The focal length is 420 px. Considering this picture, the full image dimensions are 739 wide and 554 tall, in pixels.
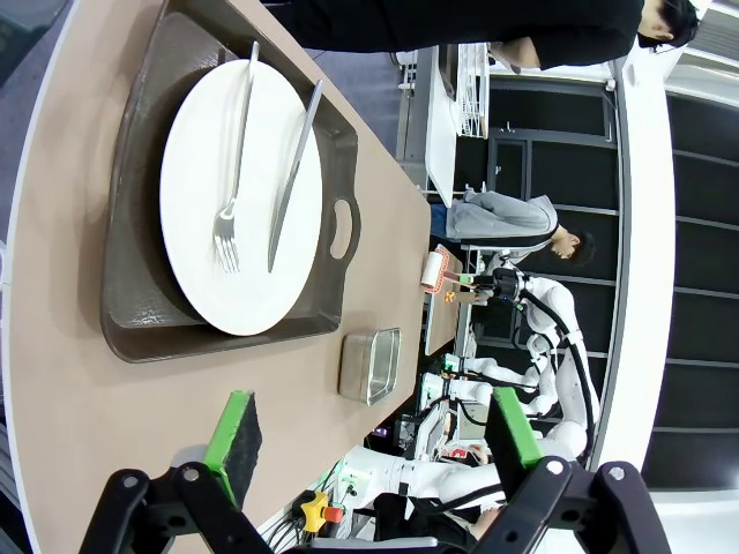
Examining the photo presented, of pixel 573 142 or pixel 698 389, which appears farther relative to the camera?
pixel 573 142

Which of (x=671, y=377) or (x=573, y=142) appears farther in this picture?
(x=573, y=142)

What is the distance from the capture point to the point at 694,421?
3266 mm

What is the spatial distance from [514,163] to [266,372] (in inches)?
177.80

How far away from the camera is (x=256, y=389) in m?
0.443

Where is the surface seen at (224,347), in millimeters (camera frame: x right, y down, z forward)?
(-124, 56, 345)

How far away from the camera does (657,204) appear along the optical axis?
349.1 cm

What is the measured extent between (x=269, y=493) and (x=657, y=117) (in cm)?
482.0

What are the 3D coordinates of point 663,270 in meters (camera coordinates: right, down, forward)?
(2.932, -0.126, 3.453)

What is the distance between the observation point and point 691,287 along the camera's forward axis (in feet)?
11.067

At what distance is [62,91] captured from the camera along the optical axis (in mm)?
191

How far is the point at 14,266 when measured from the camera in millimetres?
180

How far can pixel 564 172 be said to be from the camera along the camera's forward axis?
4.148 m

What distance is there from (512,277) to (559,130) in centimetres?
384.4

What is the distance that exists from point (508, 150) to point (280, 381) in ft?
14.922

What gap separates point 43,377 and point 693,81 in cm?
532.5

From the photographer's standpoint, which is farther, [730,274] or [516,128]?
[516,128]

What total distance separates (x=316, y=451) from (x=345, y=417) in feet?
0.372

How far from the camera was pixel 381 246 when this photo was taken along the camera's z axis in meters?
0.828

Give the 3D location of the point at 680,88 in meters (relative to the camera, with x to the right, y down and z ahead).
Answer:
(3.385, -2.114, 3.280)

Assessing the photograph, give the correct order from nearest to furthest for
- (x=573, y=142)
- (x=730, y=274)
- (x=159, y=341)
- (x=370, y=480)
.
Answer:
(x=159, y=341) → (x=370, y=480) → (x=730, y=274) → (x=573, y=142)

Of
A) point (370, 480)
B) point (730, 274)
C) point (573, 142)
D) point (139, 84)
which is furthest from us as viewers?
point (573, 142)

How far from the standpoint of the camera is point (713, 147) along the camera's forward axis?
3.275 meters
